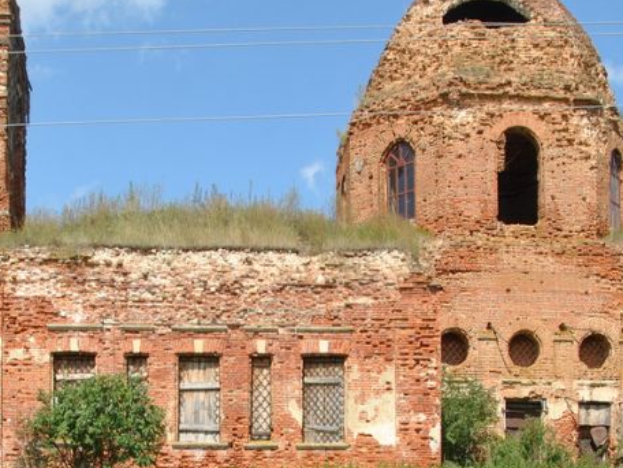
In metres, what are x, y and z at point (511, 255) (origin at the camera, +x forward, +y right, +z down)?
(27.69, 4.30, 0.45)

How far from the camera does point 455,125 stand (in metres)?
28.7

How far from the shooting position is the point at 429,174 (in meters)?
28.7

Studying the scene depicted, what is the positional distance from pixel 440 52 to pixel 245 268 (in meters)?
10.3

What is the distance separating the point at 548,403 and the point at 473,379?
1.81 m

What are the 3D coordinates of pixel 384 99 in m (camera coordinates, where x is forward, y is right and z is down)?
(29.96, 1.70, -3.12)

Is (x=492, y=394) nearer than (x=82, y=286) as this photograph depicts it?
No

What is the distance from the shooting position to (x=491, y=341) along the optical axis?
1057 inches

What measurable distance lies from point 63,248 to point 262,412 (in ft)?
14.1

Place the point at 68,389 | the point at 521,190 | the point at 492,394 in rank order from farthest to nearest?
1. the point at 521,190
2. the point at 492,394
3. the point at 68,389

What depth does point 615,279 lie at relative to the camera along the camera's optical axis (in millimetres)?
27839

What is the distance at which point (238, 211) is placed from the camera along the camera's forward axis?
23390 millimetres

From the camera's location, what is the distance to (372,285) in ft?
70.5

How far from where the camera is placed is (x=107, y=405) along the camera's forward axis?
735 inches

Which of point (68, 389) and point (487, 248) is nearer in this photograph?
point (68, 389)

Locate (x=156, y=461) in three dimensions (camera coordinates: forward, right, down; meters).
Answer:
(20.54, -2.46, 3.61)

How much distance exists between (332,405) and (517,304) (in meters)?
7.31

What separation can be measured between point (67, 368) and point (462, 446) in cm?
776

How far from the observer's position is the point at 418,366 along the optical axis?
21215mm

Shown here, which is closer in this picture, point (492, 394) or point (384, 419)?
point (384, 419)

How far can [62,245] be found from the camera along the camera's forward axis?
71.0ft

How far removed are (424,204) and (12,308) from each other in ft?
34.8

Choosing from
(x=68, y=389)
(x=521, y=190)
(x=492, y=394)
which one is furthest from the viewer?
(x=521, y=190)
